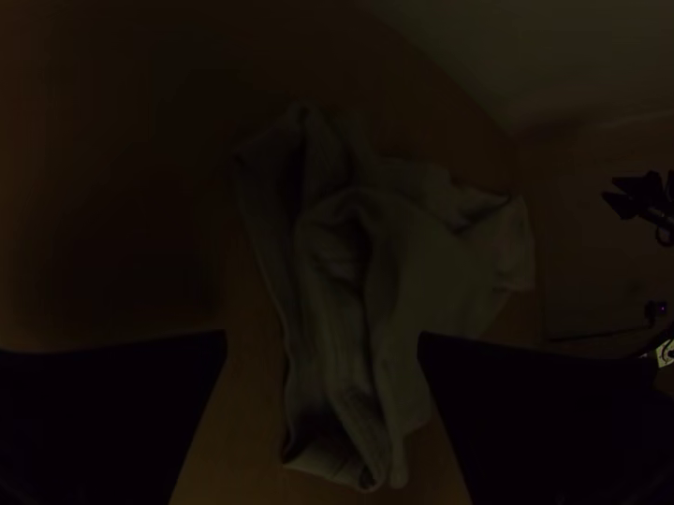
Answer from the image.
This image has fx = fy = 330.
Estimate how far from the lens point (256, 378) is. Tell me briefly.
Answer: Somewhere near 0.145 m.
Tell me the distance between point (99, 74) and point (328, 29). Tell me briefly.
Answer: Looks like 0.213 m.
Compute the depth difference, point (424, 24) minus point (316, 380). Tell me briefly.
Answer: 0.230 m more distance.
